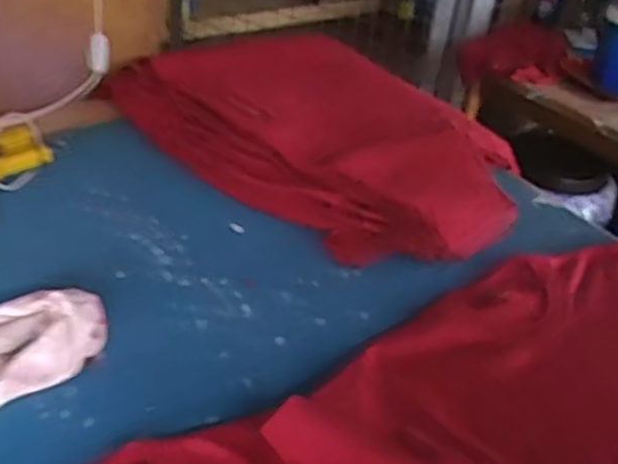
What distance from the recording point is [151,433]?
0.663m

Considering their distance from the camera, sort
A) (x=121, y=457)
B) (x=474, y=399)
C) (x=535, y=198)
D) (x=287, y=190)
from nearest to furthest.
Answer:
(x=121, y=457)
(x=474, y=399)
(x=287, y=190)
(x=535, y=198)

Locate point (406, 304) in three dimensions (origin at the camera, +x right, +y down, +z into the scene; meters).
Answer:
(0.108, 0.080, 0.838)

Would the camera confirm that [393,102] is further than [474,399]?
Yes

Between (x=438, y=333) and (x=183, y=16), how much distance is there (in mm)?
2081

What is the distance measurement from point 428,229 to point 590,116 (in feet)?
3.211

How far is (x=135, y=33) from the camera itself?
4.205 ft

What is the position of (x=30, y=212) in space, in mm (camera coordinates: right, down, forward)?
(-333, -23, 893)

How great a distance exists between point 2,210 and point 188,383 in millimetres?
352

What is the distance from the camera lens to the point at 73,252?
2.796 feet

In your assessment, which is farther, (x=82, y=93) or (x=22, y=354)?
(x=82, y=93)

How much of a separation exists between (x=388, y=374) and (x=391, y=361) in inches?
0.62

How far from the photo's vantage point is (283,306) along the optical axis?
81.7 centimetres

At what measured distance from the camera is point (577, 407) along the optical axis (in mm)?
722

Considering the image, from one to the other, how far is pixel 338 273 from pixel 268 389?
0.199 meters

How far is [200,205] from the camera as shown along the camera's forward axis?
0.949m

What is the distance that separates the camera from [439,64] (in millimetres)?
2110

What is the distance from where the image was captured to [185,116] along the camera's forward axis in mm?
1001

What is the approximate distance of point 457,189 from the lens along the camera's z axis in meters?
0.913

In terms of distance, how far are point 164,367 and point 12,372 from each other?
137mm

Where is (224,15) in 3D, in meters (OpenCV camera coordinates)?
(-0.283, -0.722, 2.523)

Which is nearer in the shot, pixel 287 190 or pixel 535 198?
pixel 287 190

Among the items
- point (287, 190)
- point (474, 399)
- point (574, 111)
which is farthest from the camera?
point (574, 111)
